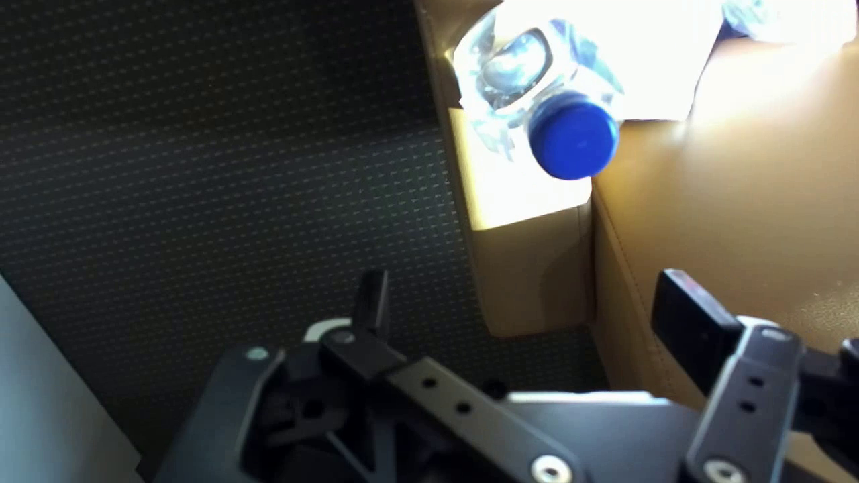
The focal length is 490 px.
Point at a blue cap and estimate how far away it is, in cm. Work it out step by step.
Pixel: (574, 139)
Opposite edges: (540, 100), (602, 170)
Size in pixels = sqrt((602 - 540)**2 + (170 - 100)**2) = 94 px
Actual size ~ 3.4 cm
Depth = focal length * actual size / size in pixels = 490 * 3.4 / 94 = 17.7 cm
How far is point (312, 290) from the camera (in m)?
1.11
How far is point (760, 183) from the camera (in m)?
0.34
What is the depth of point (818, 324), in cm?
27.7
